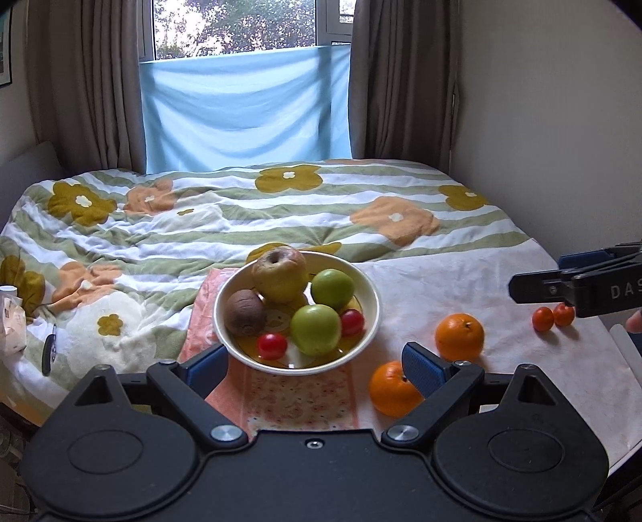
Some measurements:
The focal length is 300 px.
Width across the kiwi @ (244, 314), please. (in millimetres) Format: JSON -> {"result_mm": 49}
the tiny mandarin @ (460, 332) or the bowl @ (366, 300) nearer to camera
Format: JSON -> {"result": "tiny mandarin"}
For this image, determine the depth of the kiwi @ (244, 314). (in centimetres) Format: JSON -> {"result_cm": 32.5}
